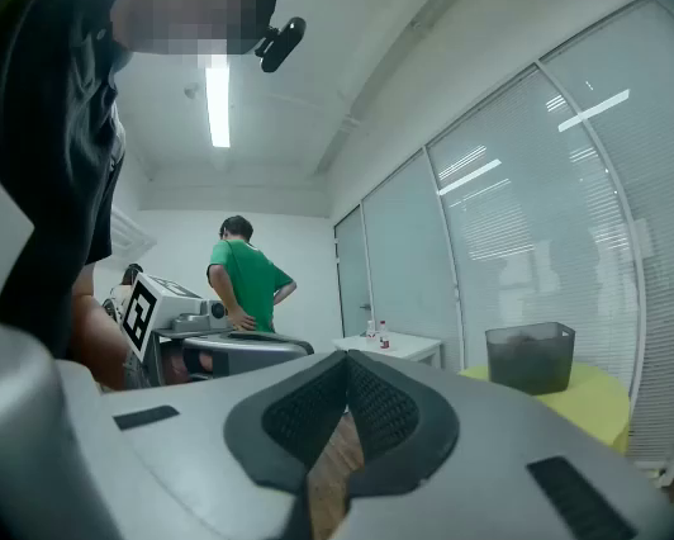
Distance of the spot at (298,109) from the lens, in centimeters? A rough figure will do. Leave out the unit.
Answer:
197
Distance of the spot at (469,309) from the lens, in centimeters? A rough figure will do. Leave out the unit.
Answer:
115
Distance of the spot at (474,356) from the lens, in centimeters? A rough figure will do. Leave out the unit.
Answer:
110
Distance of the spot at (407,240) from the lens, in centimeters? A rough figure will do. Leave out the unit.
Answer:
167
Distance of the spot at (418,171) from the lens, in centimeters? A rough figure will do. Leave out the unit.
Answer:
148
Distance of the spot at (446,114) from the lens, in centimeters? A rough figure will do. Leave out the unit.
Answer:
112
